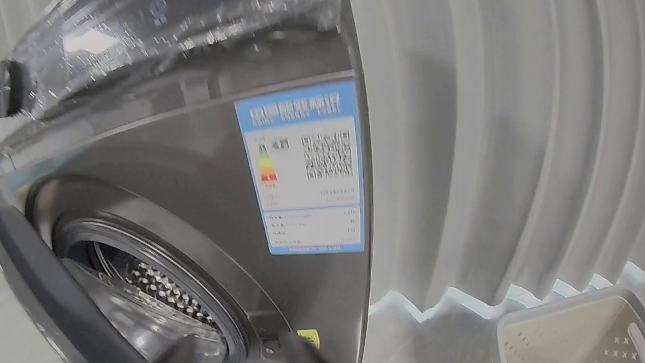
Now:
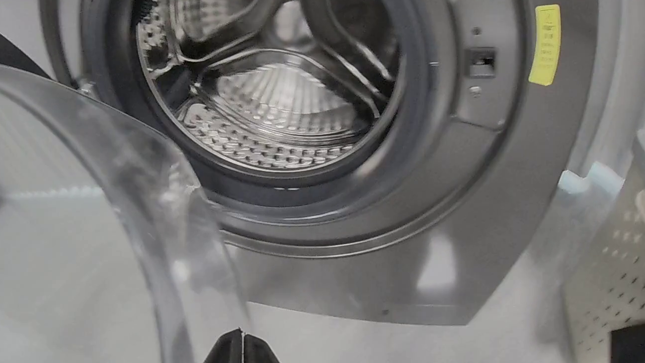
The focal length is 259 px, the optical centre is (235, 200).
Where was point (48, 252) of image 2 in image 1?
[11, 325]
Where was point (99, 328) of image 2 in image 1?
out of view
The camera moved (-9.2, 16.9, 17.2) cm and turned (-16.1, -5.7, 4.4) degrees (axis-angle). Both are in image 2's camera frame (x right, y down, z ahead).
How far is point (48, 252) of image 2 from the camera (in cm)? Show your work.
Match in image 1: (11, 325)
Lens distortion: too large to triangulate
Depth by eye ~ 118.2 cm
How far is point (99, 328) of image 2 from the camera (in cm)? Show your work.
Match in image 1: out of view, so can't triangulate
Depth by eye ~ 69.7 cm
